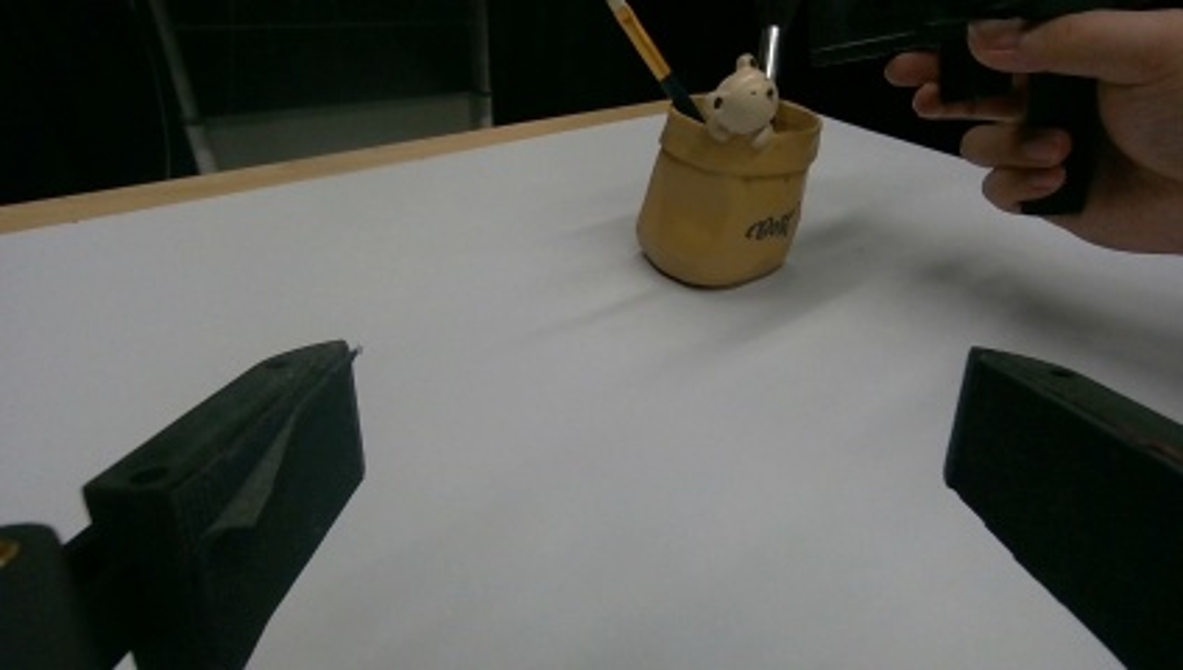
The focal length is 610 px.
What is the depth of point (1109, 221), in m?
0.269
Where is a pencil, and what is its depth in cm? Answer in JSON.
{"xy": [668, 85], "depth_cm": 28.3}
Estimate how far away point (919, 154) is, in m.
0.509
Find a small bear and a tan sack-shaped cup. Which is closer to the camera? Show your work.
Small bear: pixel (746, 99), depth ≈ 24.6 cm
Tan sack-shaped cup: pixel (721, 210), depth ≈ 28.0 cm
Compare the depths: 24.6 < 28.0
Answer: small bear
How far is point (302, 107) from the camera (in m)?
1.513
